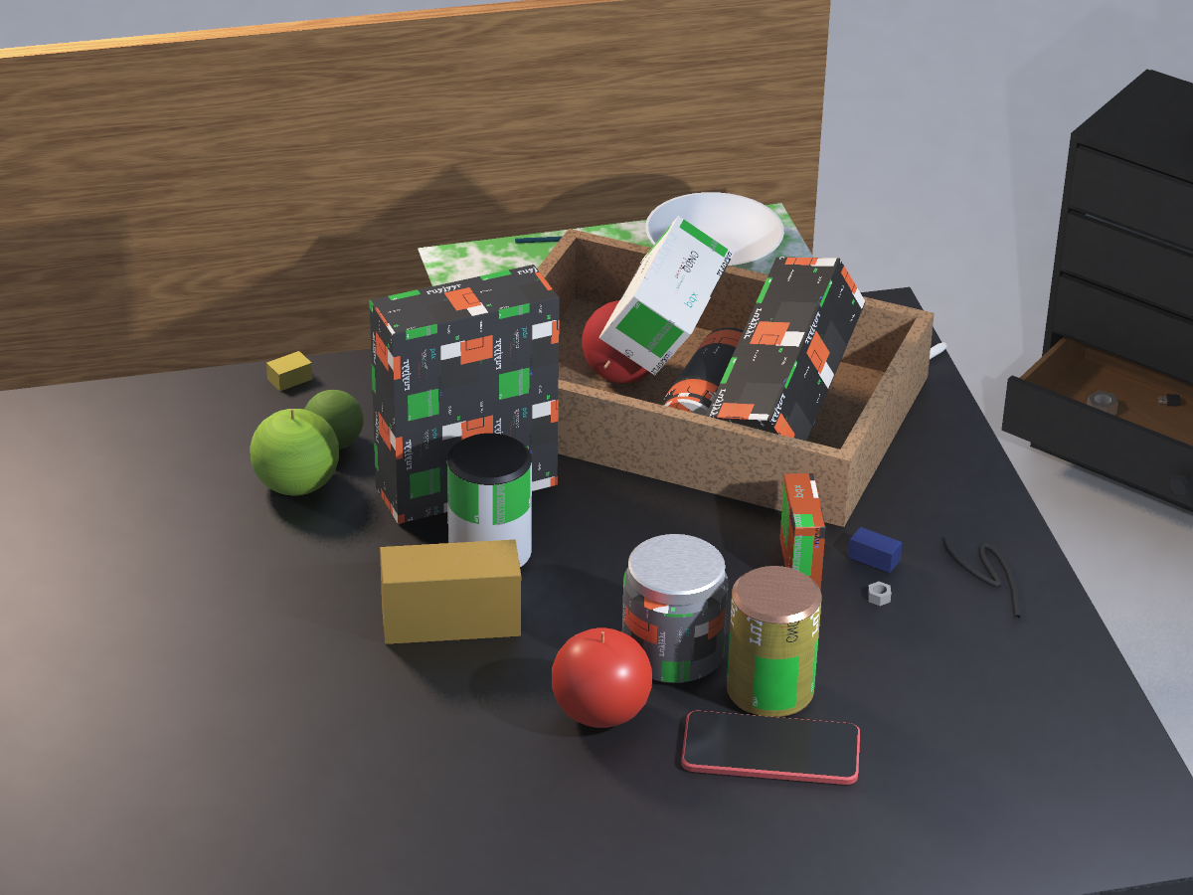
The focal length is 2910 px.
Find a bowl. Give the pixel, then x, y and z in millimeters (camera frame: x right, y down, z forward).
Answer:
(724,224), at (134, -233, 3044)

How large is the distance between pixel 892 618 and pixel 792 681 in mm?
170

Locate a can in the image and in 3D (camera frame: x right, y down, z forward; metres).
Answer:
(490, 491), at (-0.092, 0.038, 2.519)

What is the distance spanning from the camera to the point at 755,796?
235.8 centimetres

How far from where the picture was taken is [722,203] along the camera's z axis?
9.999ft

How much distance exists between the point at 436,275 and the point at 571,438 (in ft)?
1.111

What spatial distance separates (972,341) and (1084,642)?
2.034 meters

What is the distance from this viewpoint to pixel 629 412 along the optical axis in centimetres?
266.7

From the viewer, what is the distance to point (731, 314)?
2.873 metres

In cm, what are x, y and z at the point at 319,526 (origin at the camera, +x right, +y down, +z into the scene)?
(-25.1, 7.2, 263.4)

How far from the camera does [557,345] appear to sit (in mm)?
2595

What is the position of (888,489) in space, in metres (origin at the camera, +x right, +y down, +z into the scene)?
(0.270, 0.039, 2.694)

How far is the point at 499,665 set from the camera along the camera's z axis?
8.146ft

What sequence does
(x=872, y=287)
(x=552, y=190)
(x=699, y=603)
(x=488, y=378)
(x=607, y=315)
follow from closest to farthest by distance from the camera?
(x=699, y=603)
(x=488, y=378)
(x=607, y=315)
(x=552, y=190)
(x=872, y=287)

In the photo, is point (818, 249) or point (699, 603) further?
point (818, 249)

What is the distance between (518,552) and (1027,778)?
49.6 cm

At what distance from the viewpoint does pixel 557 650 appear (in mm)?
2500

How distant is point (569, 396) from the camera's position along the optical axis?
105.67 inches

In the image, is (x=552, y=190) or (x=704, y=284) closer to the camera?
(x=704, y=284)
